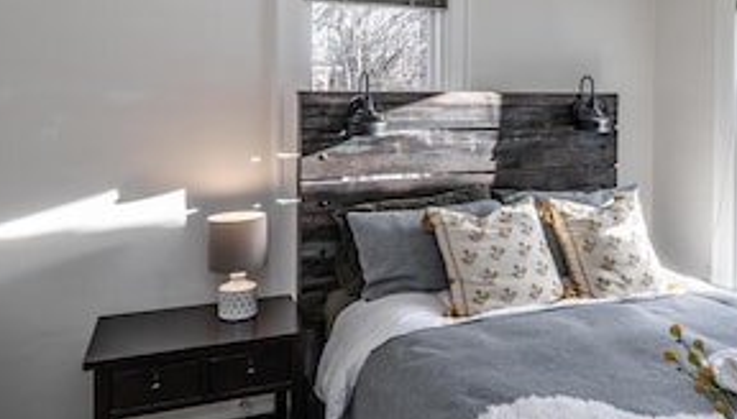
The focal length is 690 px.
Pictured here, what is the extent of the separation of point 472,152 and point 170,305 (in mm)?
1483

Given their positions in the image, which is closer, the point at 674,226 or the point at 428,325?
the point at 428,325

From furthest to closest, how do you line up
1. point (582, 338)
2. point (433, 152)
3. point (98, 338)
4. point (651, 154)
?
point (651, 154)
point (433, 152)
point (98, 338)
point (582, 338)

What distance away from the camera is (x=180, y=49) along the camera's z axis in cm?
291

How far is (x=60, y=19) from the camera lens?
2.76m

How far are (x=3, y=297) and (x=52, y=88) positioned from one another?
81cm

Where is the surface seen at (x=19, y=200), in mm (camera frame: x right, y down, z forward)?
(-1295, -42, 2782)

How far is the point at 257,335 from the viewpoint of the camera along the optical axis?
8.37 feet

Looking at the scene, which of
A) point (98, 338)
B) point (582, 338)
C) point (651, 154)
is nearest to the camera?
point (582, 338)

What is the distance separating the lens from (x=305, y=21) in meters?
3.03

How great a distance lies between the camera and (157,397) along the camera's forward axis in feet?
8.03

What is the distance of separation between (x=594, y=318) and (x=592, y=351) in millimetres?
296

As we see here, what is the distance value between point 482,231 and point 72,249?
1596 millimetres

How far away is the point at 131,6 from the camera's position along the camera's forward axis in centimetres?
284

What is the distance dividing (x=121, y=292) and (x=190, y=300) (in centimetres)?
26

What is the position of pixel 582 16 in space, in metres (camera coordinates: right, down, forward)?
(1.16, -1.04, 3.54)

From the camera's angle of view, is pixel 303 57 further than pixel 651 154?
No

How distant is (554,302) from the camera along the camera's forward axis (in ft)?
8.37

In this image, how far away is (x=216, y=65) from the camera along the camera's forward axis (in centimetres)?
296

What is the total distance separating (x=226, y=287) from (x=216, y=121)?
712mm

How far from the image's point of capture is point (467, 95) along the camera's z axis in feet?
10.5

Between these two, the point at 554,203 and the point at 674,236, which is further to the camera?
the point at 674,236

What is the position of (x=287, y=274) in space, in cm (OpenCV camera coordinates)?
(-33, 28, 311)
